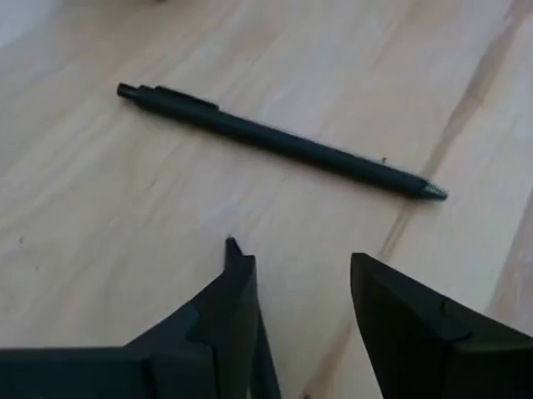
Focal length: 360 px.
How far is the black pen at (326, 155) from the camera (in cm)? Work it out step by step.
Real size ≈ 14.7 cm
Edge pixels: (119, 86), (447, 196)
Size in pixels = sqrt((447 - 119)^2 + (196 - 86)^2) = 346 px
Distance from the camera = focal length * real size / size in pixels = 360 * 14.7 / 346 = 15.3 cm
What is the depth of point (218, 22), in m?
0.18
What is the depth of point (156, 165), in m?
0.15
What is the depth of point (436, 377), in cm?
6.1
